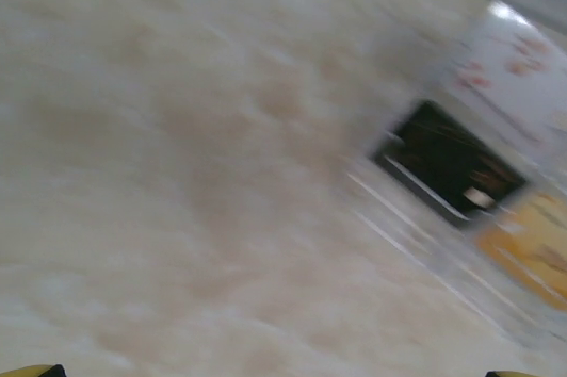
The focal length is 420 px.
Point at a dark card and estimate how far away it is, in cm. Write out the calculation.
Position in the image: (449, 164)
Opposite edges: (396, 125), (495, 208)
Span in pixels = √((495 - 396)² + (208 - 125)²) = 129 px
Physical span ≈ 8.7 cm
Distance = focal length × physical span / span in pixels = 420 × 8.7 / 129 = 28.3 cm
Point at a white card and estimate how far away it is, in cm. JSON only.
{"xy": [518, 68], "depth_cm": 25.4}
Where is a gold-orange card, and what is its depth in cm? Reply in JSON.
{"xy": [550, 249], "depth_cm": 28.1}
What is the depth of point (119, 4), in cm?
30.2
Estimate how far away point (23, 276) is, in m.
0.238
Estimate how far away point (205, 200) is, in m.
0.280
